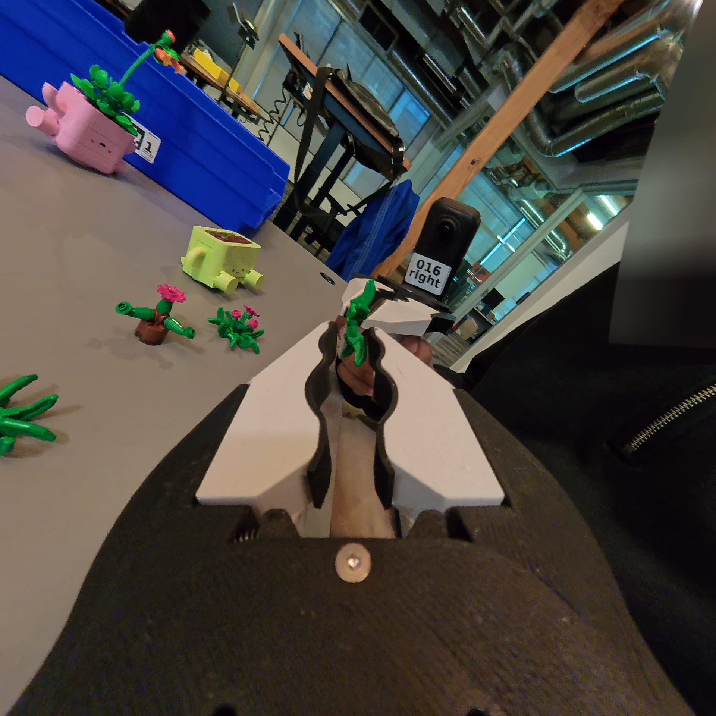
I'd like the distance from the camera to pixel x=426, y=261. 28.3 centimetres
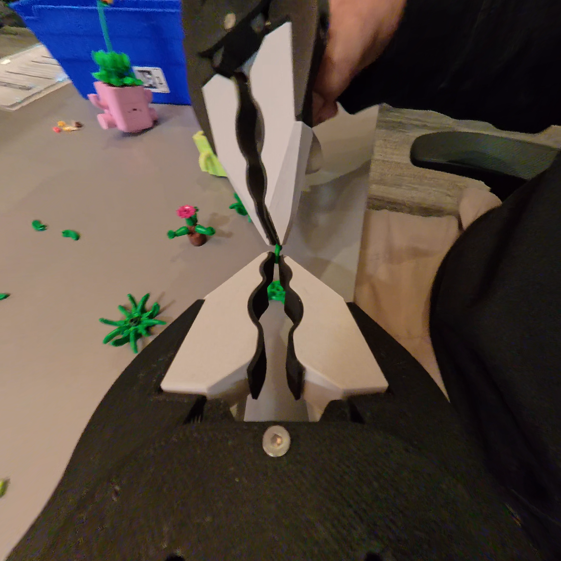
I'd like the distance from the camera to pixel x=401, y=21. 15.5 centimetres
